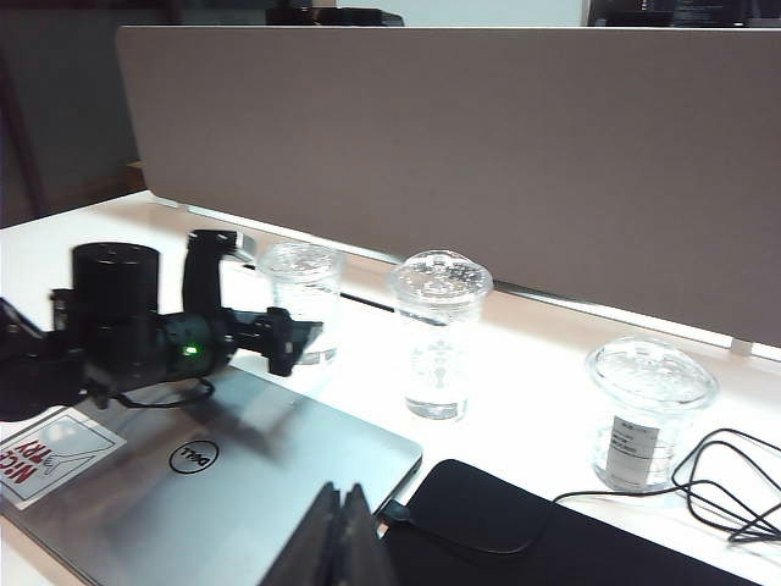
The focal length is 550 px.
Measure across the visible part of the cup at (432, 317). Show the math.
Actual size ≈ 16.1 cm
Opposite edges: (413, 412), (447, 251)
Apparent size = √((447 − 413)² + (412 − 251)²) = 165 px
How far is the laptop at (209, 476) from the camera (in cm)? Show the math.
Actual size ≈ 27.6 cm
Opposite edges: (73, 476), (408, 476)
Apparent size = 408 − 73 = 335 px
Depth = focal length × actual size ÷ apparent size = 550 × 27.6 ÷ 335 = 45.3 cm
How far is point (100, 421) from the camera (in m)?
0.52
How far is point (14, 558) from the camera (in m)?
0.40
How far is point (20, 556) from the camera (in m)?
0.40
